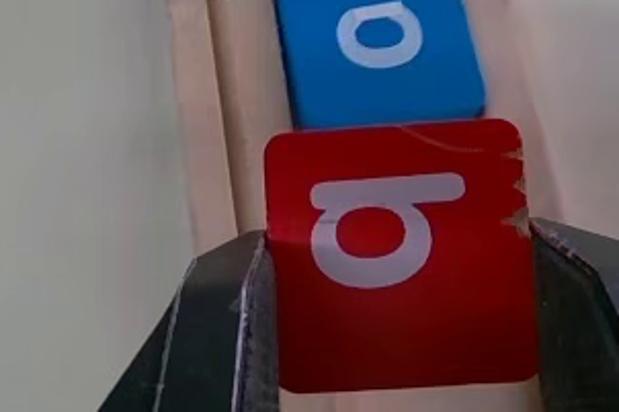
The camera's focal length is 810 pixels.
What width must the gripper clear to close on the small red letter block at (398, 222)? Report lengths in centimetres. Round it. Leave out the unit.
3
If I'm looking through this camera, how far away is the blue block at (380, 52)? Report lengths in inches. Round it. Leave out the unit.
5
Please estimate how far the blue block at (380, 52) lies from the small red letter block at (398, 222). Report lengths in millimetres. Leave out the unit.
45
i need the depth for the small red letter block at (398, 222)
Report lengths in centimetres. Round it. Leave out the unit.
10
